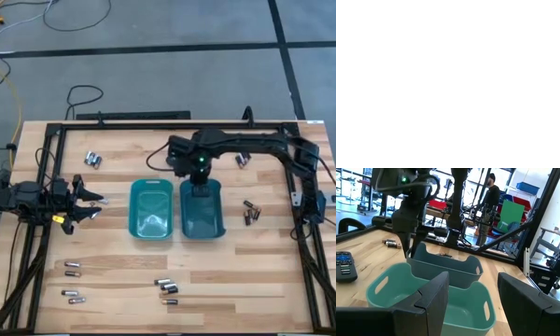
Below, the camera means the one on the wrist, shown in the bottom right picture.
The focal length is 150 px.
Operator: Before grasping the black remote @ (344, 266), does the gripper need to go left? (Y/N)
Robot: Y.
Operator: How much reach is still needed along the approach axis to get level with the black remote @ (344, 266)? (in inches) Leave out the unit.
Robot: 8.5
